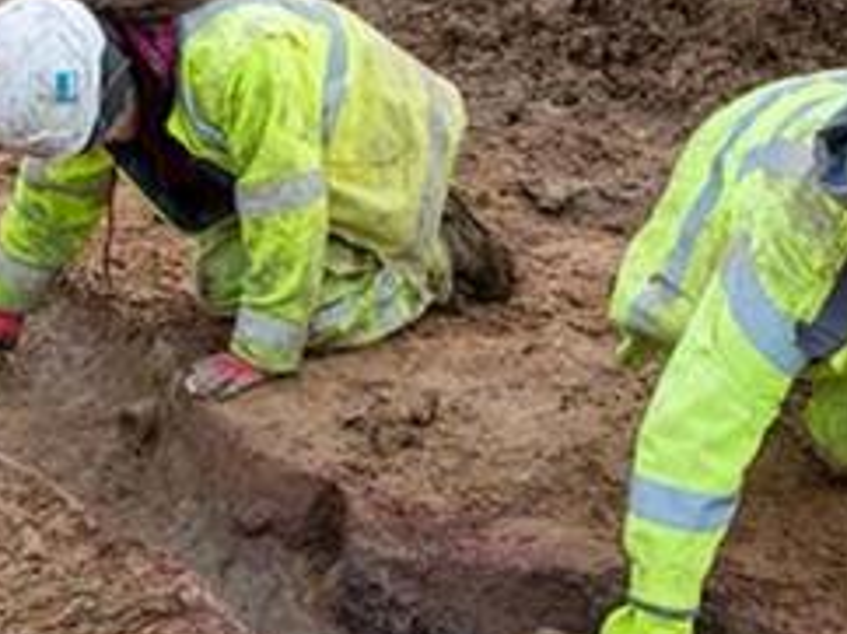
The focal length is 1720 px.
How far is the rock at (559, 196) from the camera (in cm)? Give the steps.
Edges: (518, 188), (592, 188)
Actual size ≈ 25.3 cm
Apparent size = 592 − 518 = 74 px
Depth = focal length × actual size ÷ apparent size = 1720 × 25.3 ÷ 74 = 588.1 cm
